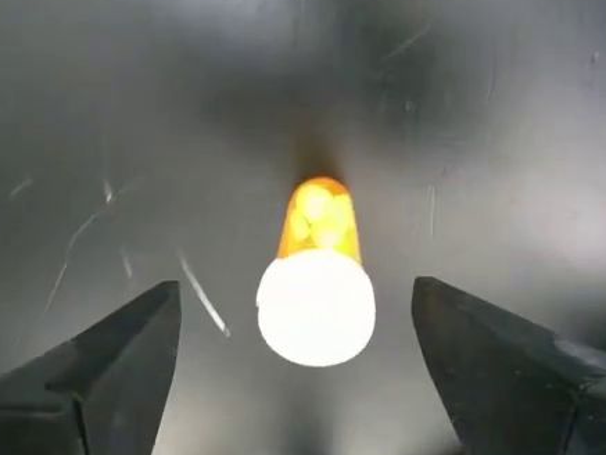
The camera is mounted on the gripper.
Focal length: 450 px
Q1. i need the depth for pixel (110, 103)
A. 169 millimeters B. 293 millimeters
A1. A.

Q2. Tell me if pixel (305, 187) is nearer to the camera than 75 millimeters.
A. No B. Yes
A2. A.

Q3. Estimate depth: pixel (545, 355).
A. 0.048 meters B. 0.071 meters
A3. B.

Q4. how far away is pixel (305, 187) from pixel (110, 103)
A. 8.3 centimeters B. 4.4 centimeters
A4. A.

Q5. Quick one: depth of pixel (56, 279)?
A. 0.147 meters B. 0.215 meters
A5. B.

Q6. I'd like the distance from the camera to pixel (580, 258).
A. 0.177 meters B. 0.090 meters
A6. A.

